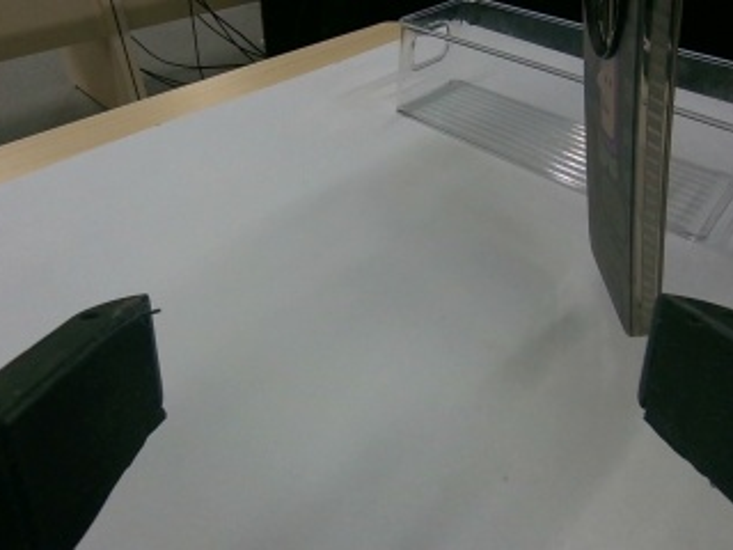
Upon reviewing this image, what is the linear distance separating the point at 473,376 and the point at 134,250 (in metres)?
0.20

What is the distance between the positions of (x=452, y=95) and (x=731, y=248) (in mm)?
231

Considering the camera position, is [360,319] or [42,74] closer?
[360,319]

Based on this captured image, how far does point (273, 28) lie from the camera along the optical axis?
1.52 m

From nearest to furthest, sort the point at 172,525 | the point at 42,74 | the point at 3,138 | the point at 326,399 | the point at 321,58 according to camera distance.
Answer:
the point at 172,525, the point at 326,399, the point at 321,58, the point at 3,138, the point at 42,74

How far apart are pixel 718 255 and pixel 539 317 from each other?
0.445 feet

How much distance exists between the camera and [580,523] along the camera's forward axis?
0.627 ft

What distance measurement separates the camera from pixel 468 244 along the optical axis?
31.0 cm

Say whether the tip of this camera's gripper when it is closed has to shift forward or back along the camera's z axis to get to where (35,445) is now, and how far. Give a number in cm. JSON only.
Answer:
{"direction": "back", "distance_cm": 5.4}

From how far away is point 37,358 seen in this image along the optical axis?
66 mm

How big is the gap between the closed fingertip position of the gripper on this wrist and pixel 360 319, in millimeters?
148

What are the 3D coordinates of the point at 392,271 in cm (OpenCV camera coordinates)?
(1.5, -0.2, 28.9)

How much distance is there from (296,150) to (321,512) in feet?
0.88

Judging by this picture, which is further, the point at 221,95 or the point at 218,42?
the point at 218,42

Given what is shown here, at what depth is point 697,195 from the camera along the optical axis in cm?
34.0

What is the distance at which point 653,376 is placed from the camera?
0.09 m

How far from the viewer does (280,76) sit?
20.14 inches

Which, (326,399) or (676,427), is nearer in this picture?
(676,427)

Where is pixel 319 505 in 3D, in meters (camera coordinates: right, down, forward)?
(-0.018, 0.089, 0.191)

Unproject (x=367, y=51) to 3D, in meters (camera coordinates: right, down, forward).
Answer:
(0.001, -0.238, 0.528)

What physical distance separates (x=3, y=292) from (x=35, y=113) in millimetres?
1902

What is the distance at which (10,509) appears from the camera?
0.06 metres

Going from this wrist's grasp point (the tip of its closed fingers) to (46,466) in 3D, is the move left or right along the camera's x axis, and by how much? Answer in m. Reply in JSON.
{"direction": "left", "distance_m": 0.048}

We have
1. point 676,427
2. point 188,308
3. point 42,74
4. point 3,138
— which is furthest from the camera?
point 42,74

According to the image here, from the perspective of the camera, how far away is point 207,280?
0.28 m

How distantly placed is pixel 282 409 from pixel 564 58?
33.6 cm

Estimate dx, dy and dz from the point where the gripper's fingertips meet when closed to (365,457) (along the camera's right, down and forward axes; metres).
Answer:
(-0.008, 0.068, 0.092)
